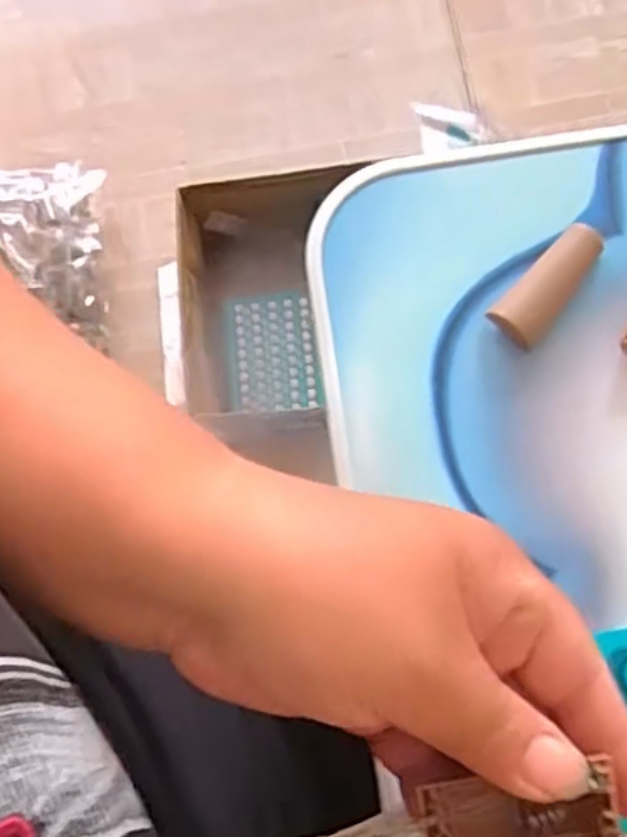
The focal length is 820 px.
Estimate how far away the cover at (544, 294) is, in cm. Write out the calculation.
Opposite edges: (601, 234), (504, 334)
Real span: about 5.1 cm
Span in pixels = sqrt((601 - 504)^2 + (334 - 234)^2) = 139 px
Depth = focal length * real span / span in pixels = 820 * 5.1 / 139 = 30.1 cm
